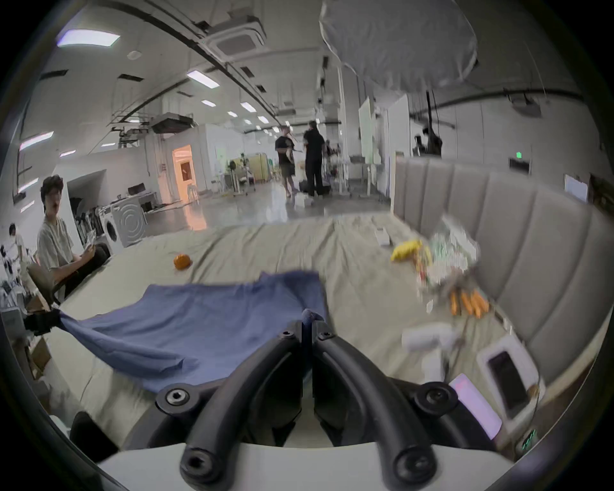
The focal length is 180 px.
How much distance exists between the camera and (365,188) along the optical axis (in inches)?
171.97

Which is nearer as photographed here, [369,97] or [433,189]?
[433,189]

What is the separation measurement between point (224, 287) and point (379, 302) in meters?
0.43

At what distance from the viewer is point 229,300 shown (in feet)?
1.49

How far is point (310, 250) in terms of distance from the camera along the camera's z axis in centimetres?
68.2

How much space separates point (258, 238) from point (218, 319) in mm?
484

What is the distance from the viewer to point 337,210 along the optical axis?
2845 mm

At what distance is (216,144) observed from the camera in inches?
233.69

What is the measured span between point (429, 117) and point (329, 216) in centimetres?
109.2

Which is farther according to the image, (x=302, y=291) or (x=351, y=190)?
(x=351, y=190)

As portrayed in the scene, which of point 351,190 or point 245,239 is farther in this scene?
point 351,190

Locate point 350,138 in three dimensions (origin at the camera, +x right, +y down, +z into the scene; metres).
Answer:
(1.356, -3.380, 4.988)

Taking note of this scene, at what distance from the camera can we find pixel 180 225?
3.17m

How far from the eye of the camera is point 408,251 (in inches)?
21.55

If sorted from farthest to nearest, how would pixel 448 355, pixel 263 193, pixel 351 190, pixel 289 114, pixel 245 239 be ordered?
pixel 289 114 → pixel 263 193 → pixel 351 190 → pixel 245 239 → pixel 448 355

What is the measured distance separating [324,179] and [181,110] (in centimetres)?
676.9

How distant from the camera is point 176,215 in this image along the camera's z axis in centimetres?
412.2

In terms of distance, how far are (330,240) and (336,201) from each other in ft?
9.23

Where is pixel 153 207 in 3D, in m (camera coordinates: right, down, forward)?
(-6.226, -1.548, 5.532)

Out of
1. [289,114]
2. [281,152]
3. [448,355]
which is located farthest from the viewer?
[289,114]

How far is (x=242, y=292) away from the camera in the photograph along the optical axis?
1.557 ft

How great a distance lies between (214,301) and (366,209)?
9.037 feet

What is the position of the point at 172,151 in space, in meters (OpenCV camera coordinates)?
(-5.567, -3.886, 5.504)
